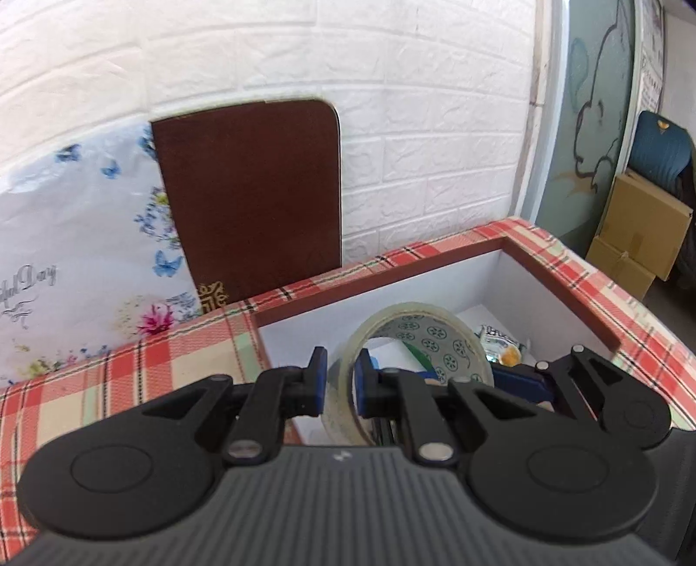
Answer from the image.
The depth at the red plaid cloth seen at (131, 383) is 11in.
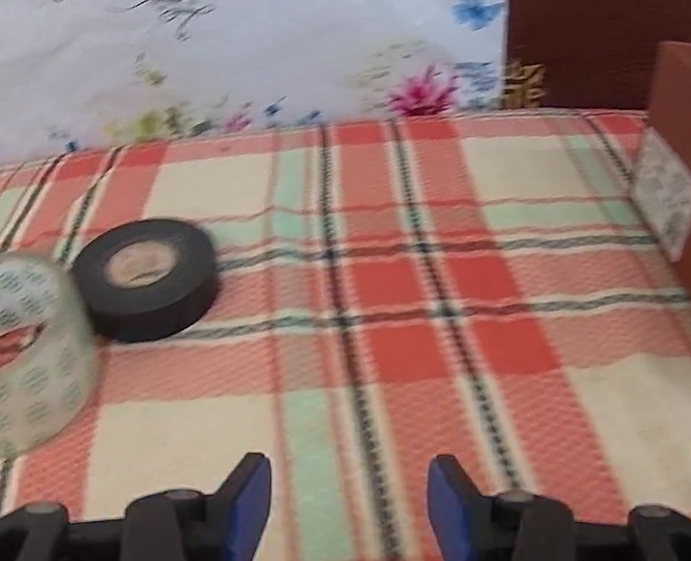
The depth at the spot at pixel (286, 481) is 9in.
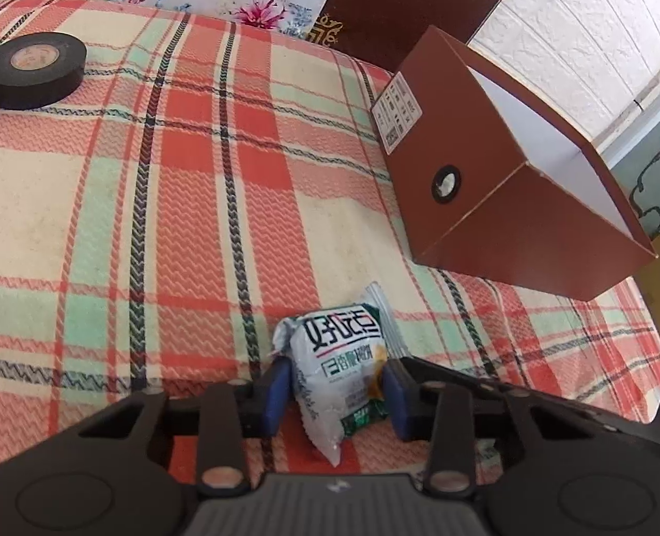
The depth at the tablecloth seen at (149, 235) is 7in.
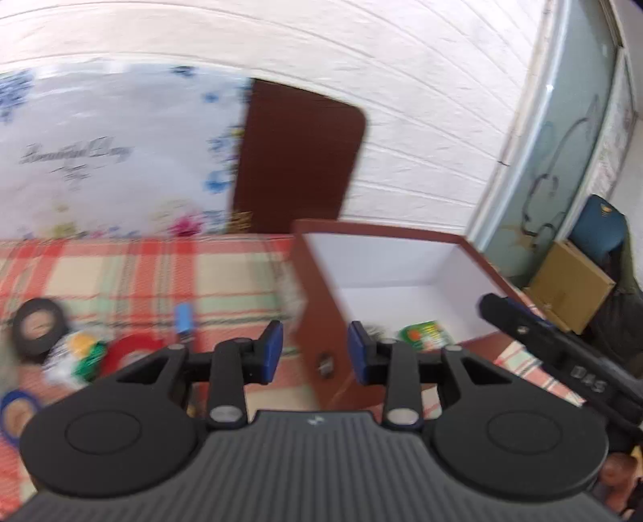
The depth at the green packet seen at (426, 334) is 14in.
